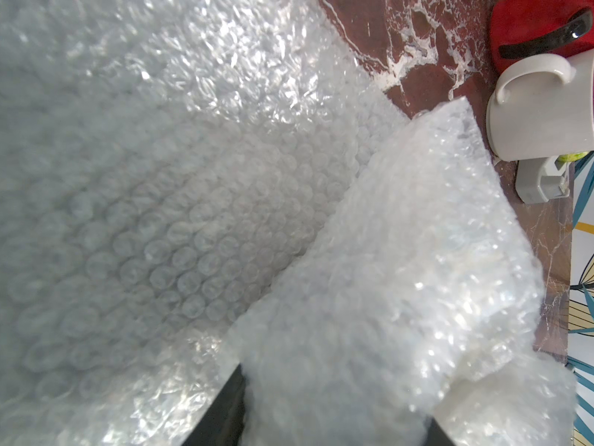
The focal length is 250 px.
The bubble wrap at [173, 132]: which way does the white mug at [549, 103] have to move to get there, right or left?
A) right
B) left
B)

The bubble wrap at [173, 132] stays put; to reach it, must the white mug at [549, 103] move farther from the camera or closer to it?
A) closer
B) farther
A)

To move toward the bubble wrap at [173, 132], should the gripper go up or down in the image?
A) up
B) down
A)

